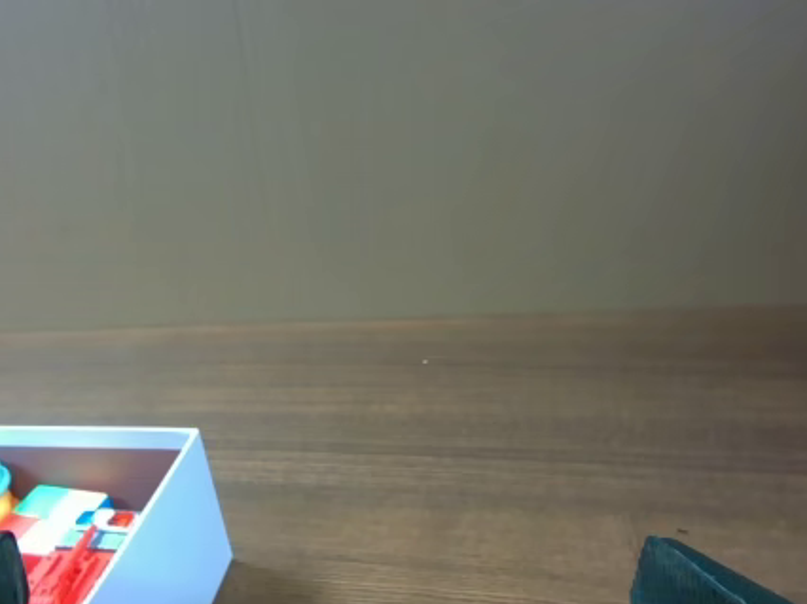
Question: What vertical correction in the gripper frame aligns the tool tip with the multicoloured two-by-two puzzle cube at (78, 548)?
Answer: Down 5.2 inches

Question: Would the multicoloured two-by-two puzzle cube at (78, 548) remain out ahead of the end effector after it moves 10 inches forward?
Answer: No

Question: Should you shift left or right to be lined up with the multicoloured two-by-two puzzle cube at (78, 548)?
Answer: left

